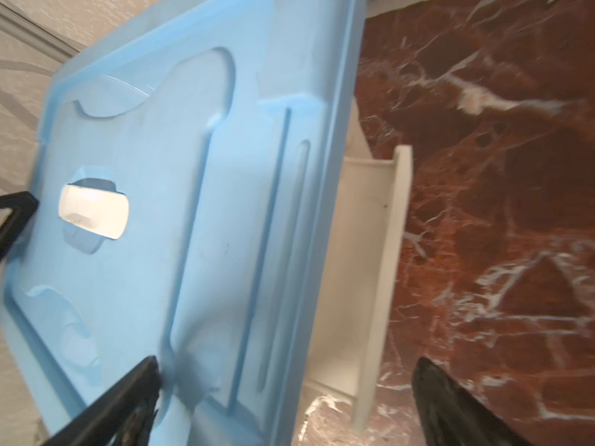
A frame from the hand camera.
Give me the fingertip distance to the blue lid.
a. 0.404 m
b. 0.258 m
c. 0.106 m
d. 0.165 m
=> c.
